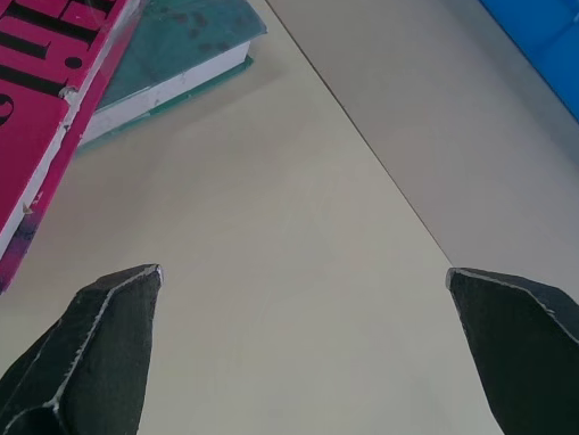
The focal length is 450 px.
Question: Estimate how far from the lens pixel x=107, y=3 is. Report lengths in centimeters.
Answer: 21.3 centimeters.

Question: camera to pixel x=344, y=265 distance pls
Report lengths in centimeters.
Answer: The depth is 27.7 centimeters.

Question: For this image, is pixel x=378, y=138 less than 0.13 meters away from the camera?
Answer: no

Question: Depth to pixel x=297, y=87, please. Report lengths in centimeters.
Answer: The depth is 30.9 centimeters.

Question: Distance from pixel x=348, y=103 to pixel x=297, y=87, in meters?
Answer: Approximately 0.039 meters.

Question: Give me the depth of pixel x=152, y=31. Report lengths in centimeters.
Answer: That's 24.5 centimeters.

